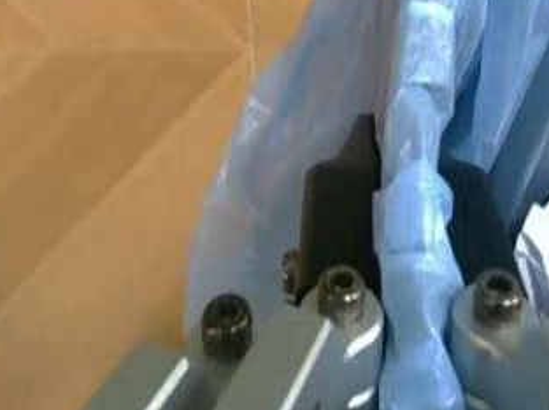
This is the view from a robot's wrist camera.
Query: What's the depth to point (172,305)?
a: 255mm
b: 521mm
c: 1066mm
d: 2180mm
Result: b
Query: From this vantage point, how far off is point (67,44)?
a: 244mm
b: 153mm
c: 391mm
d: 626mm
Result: d
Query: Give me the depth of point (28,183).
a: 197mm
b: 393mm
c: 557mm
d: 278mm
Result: c
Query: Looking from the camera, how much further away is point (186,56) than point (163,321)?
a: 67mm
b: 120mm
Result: b
